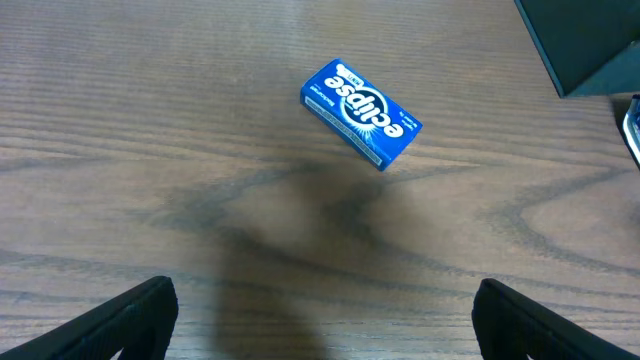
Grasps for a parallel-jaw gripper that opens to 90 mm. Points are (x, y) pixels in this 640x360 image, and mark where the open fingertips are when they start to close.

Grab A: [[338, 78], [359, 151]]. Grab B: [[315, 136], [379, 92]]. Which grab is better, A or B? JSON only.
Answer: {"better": "B", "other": "too_narrow"}

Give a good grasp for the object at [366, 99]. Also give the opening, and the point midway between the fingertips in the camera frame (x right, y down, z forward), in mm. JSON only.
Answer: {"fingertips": [[313, 150], [383, 82]], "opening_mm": 76, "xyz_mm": [19, -46, 228]}

